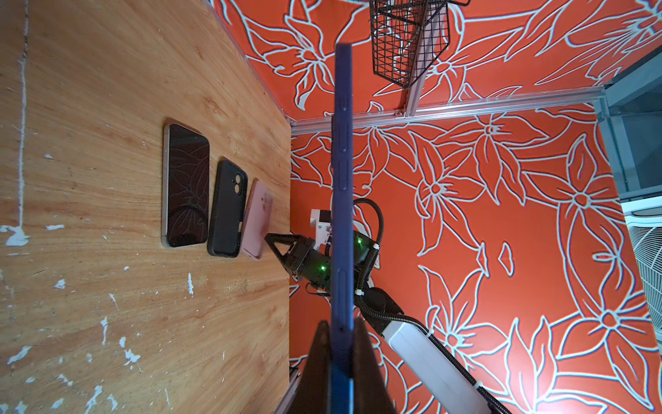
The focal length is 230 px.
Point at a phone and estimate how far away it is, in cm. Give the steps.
Pixel: (184, 213)
Opposite edges: (162, 185), (208, 185)
Apparent span = 208 - 162 = 46 px
Real span ≈ 6.5 cm
Distance from the camera = focal length × real span / apparent span = 230 × 6.5 / 46 = 32.5 cm
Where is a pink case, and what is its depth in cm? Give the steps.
Pixel: (258, 214)
Opposite edges: (250, 257), (264, 185)
Apparent span = √((264 - 250)² + (257 - 185)²) = 73 px
Real span ≈ 15.7 cm
Distance from the camera = focal length × real span / apparent span = 230 × 15.7 / 73 = 49.5 cm
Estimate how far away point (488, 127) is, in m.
0.731
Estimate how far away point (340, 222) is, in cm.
8.2
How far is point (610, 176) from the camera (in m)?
0.652
